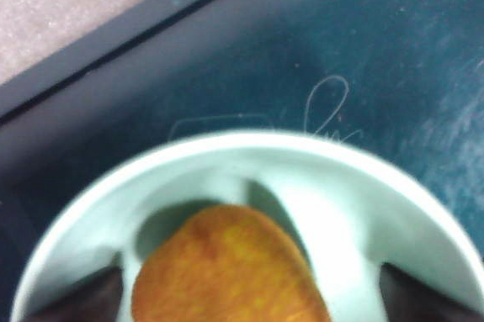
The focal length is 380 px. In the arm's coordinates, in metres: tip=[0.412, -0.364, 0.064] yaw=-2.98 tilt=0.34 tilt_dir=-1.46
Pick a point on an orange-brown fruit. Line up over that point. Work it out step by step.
Orange-brown fruit: at (230, 297)
Spot straight below the gripper: (255, 275)
Offset right in the image ≈ -0.007 m
Offset up in the image ≈ -0.002 m
Image right, in the arm's axes = (cos(yaw), sin(yaw)) = (cos(-2.98), sin(-2.98)) = (-0.987, -0.161)
Image up, in the arm's axes = (-sin(yaw), cos(yaw)) = (0.161, -0.987)
Move = offset right · image right + offset up · image up = -0.007 · (-0.987, -0.161) + (-0.002) · (0.161, -0.987) = (0.007, 0.003) m
Goal = tip + move = (0.412, -0.364) + (0.007, 0.003) = (0.419, -0.361) m
Distance to move = √(0.007² + 0.003²) = 0.008 m
Lined up before moving (within 0.02 m)? 0.008 < 0.02, so yes
